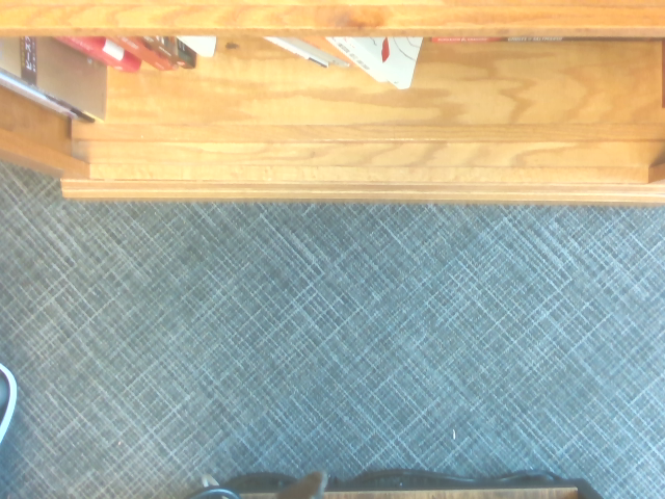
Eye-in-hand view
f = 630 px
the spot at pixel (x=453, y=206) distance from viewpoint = 944 millimeters
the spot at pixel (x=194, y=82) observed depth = 838 millimeters
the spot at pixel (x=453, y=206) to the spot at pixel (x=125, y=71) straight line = 495 millimeters
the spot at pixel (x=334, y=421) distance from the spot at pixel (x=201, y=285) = 288 millimeters
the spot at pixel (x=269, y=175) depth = 852 millimeters
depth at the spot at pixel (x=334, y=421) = 953 millimeters
